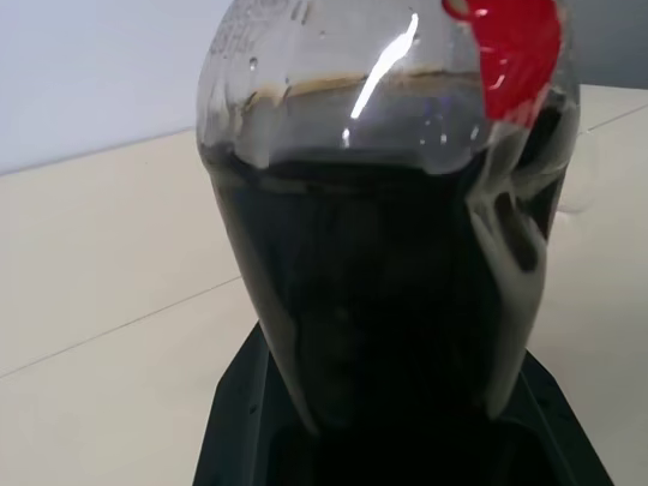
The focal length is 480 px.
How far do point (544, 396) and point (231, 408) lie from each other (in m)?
0.045

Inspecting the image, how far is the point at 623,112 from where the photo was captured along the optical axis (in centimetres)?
48.0

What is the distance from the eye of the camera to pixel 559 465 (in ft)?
0.198

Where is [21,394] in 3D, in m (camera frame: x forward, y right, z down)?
(0.222, -0.142, 0.071)

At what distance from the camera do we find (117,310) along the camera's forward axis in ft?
0.901

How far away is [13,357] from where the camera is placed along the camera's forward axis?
0.246 metres

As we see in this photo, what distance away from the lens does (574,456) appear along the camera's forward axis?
0.201 ft

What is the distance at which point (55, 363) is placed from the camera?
24.0 cm

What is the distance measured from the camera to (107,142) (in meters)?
0.595

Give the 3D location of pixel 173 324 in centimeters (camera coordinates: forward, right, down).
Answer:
(25.9, -8.2, 4.4)

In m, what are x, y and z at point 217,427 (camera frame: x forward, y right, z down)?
(0.063, -0.014, 0.024)

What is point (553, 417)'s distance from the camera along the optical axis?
66 millimetres

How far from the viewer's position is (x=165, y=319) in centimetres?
26.3
